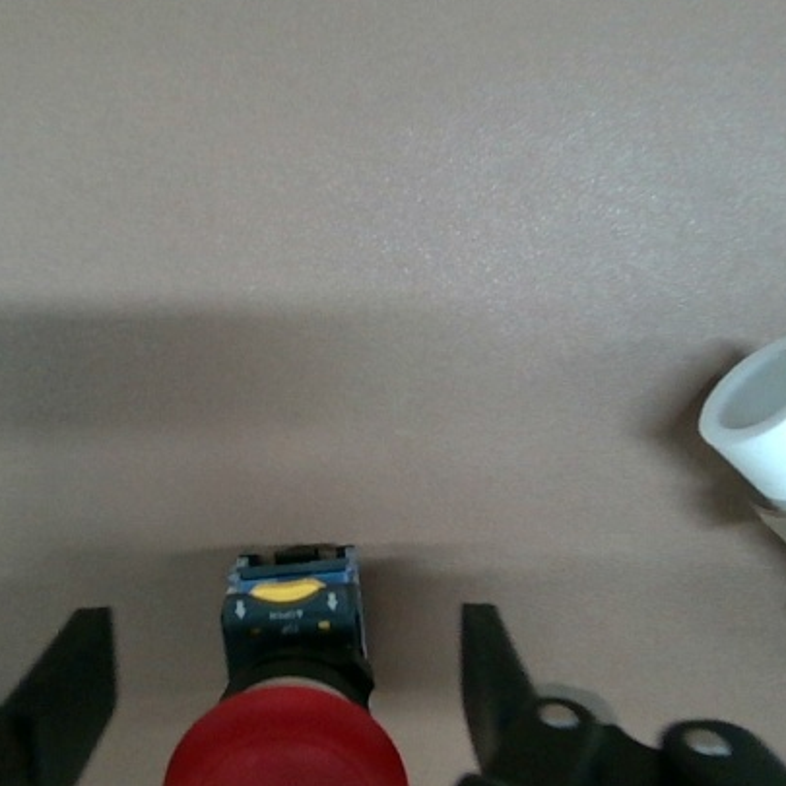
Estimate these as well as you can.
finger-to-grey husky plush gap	No grey husky plush visible.
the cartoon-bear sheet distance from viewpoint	Can't see any cartoon-bear sheet.
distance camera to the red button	11.0 cm.
